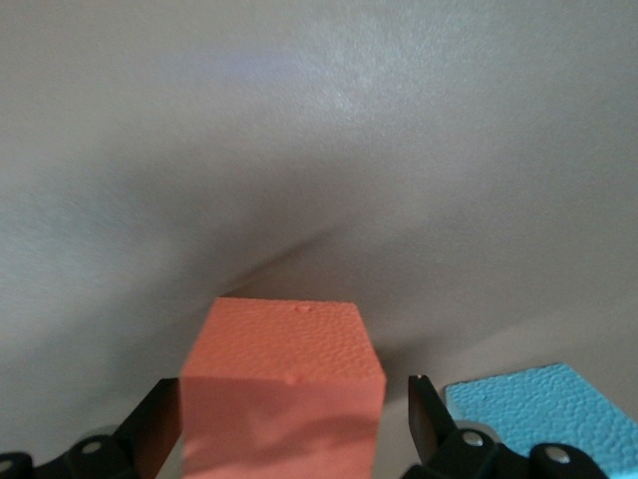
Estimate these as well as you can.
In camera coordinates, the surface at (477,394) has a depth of 17 centimeters.
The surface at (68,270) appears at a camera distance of 15 centimeters.
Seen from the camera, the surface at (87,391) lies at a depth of 17 centimeters.
